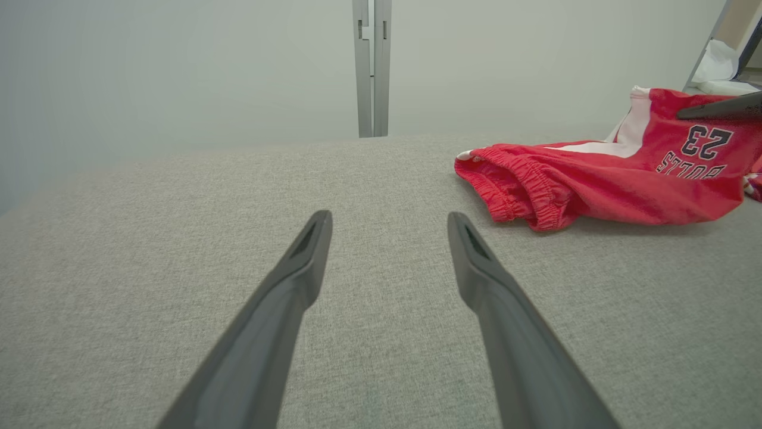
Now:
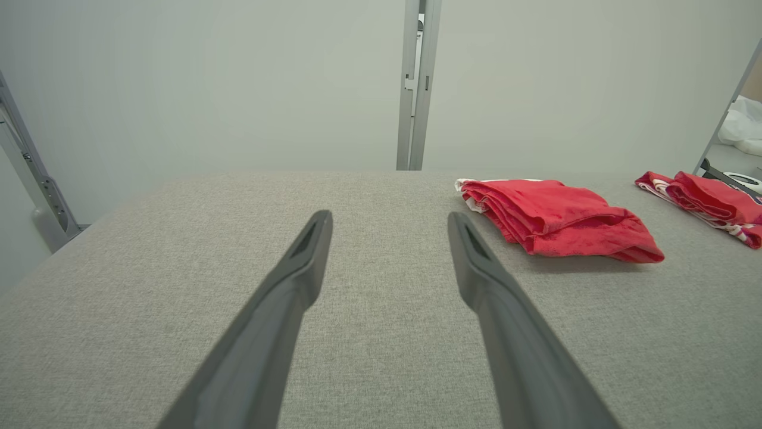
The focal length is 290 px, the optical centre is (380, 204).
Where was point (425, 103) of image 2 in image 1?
[384, 55]
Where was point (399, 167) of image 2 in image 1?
[361, 133]
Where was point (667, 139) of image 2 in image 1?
[644, 82]
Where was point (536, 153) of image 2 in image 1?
[510, 106]
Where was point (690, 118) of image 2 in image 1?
[668, 58]
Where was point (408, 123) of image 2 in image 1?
[367, 81]
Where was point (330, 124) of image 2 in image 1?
[275, 87]
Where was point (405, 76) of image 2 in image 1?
[357, 23]
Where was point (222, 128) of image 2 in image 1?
[143, 103]
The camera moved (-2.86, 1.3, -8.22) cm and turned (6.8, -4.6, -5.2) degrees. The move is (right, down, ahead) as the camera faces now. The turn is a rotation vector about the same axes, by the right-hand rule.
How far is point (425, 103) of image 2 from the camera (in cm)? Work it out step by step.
Match in image 1: (384, 55)
Lens distortion: small
With the camera's turn undone = (384, 55) rotated by (-6.8, 4.6, 5.2) degrees = (418, 97)
Shift in x = 418 - 425 = -7 px, too small to triangulate
Depth by eye: about 77.3 cm
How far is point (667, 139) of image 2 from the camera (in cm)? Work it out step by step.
Match in image 1: (644, 82)
Lens distortion: too large to triangulate
Depth by eye: about 87.7 cm
